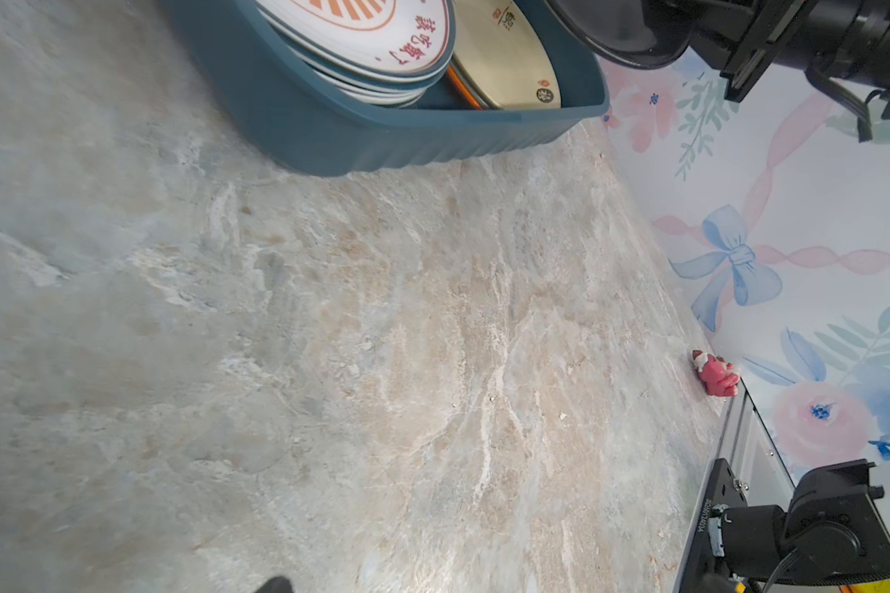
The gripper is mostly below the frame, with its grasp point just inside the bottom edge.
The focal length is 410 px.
the plate seen at (379, 24) horizontal side vs hand	Left
fingertip-to-dark teal plastic bin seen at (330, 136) distance	19 centimetres
remaining stroke from fingertips to the plate seen at (379, 24)	25 centimetres
